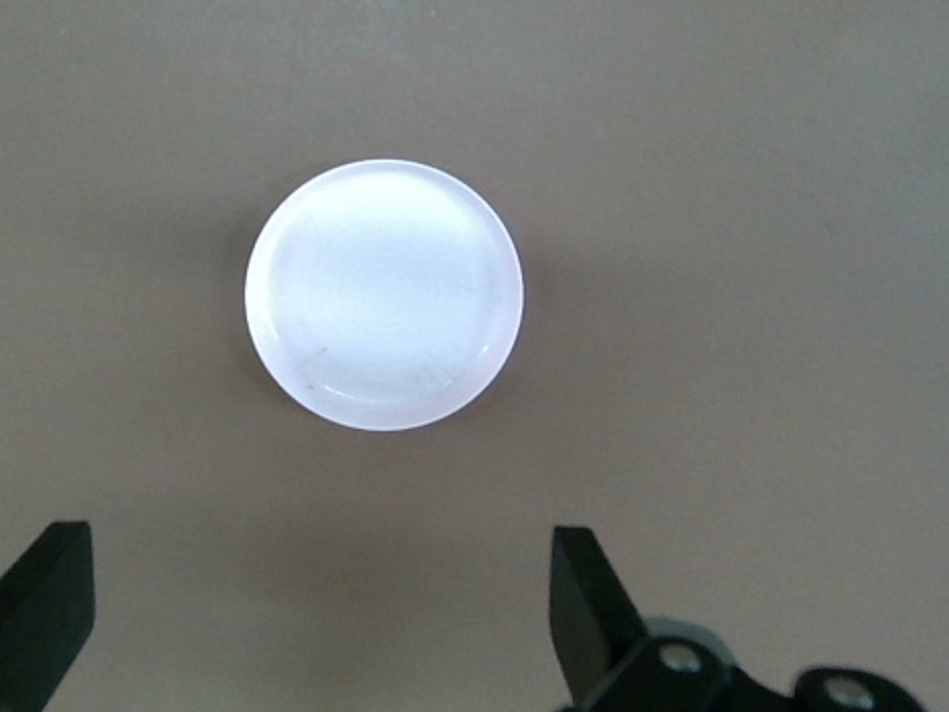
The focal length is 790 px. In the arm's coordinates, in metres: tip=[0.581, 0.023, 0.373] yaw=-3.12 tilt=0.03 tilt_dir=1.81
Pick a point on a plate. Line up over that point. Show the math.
Plate: pixel (383, 276)
Where the gripper would land: (356, 269)
Error right in the picture ≈ 0.018 m
Error up in the picture ≈ -0.004 m
Picture right, in the arm's axes = (cos(yaw), sin(yaw)) = (cos(-3.12), sin(-3.12)) = (-1.000, -0.022)
Picture up, in the arm's axes = (-sin(yaw), cos(yaw)) = (0.022, -1.000)
Move = error right × picture right + error up × picture up = 0.018 × (-1.000, -0.022) + (-0.004) × (0.022, -1.000) = (-0.018, 0.004) m
Target = tip + move = (0.581, 0.023) + (-0.018, 0.004) = (0.563, 0.027) m
Distance to move = √((-0.018)² + 0.004²) = 0.018 m
Lined up before the move (within 0.02 m)? 0.018 < 0.02, so yes
